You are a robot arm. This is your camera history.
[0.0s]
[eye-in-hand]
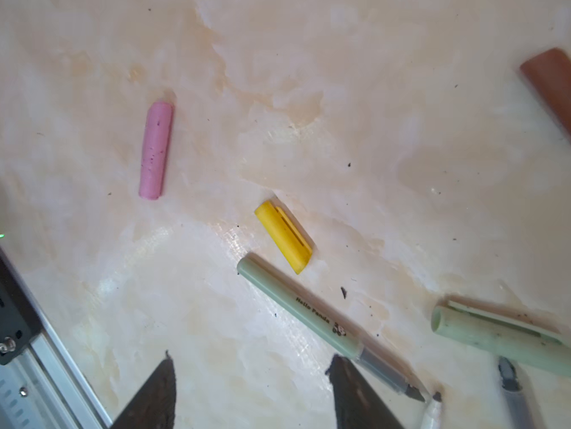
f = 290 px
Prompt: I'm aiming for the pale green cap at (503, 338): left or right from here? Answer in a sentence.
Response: The side of the gripper that the pale green cap at (503, 338) is on is the right.

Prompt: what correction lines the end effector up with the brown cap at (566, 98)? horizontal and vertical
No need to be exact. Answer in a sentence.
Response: For a straight-on approach to the brown cap at (566, 98), shift the end effector 13 cm to the right and 7 cm up.

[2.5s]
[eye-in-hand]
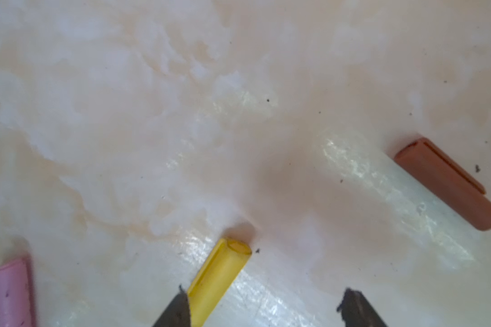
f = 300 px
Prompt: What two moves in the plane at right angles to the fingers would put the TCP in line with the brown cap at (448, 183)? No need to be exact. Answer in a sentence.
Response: Along its own axes, the gripper should go toward the brown cap at (448, 183) by 7 cm to the right and 2 cm up.

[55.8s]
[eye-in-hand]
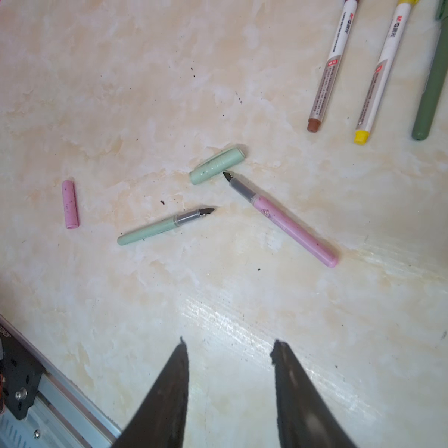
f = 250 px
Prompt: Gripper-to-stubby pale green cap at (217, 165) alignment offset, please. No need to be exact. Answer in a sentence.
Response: The gripper is lined up with the stubby pale green cap at (217, 165) once it moves 1 cm to the left and 2 cm up.

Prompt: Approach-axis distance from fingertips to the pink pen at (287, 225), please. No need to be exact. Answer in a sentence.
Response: Measured along the approach axis, the fingertips are short of the pink pen at (287, 225) by 12 cm.

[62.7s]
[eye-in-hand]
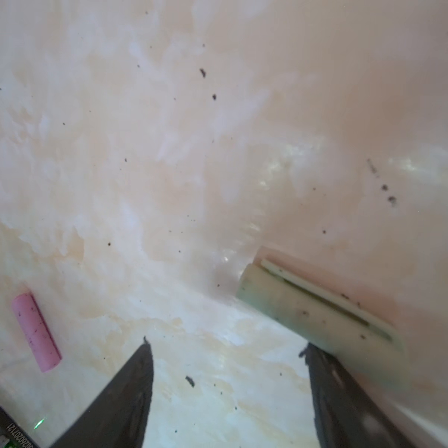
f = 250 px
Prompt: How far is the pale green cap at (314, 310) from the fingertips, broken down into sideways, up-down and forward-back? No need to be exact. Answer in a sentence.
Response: Reaching the pale green cap at (314, 310) means the fingers travel 3 cm to the right, 2 cm up and 0 cm forward.

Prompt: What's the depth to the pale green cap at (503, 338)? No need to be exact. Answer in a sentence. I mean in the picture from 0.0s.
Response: The pale green cap at (503, 338) lies at roughly 13 cm from the camera.

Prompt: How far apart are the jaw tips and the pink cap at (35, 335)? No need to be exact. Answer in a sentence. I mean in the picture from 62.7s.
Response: The gap between the jaw tips and the pink cap at (35, 335) is about 18 cm.

